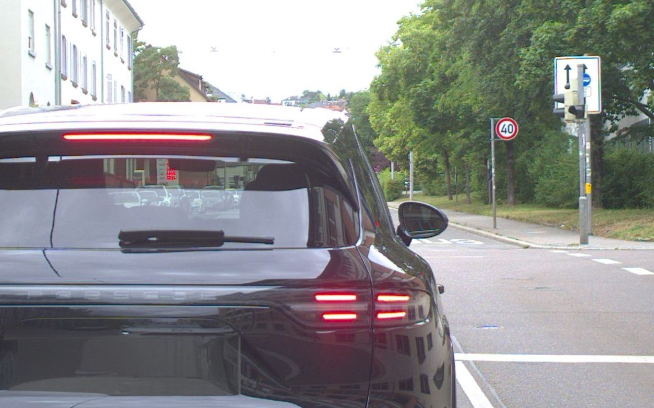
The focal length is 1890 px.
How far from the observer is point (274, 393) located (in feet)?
17.6

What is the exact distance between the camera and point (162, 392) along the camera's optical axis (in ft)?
17.6

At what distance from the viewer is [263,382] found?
530cm

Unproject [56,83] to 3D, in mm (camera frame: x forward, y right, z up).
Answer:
(72331, -10333, 4589)

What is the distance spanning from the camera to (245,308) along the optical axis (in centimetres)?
532

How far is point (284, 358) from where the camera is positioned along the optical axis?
17.3 feet

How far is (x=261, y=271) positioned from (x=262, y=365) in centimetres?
27

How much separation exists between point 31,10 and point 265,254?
2530 inches

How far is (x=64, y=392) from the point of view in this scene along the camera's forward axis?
5.28 meters

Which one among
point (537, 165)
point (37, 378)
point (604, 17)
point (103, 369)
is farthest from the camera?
point (537, 165)

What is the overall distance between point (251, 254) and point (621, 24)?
124 ft

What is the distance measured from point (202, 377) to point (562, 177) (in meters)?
66.8

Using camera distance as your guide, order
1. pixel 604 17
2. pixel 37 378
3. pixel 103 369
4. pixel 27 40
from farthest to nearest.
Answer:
pixel 27 40, pixel 604 17, pixel 103 369, pixel 37 378

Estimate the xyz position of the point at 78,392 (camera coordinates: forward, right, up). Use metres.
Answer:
(5.29, -0.69, -0.52)

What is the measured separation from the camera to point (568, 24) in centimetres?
4349

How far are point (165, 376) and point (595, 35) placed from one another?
39015 millimetres

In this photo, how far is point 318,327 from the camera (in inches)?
213

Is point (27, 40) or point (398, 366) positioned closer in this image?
point (398, 366)

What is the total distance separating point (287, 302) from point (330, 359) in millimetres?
214

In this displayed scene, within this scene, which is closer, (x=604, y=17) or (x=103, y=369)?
(x=103, y=369)

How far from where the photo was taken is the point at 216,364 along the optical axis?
5.31 metres

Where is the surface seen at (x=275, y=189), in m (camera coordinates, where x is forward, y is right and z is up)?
(5.42, -0.15, 0.04)
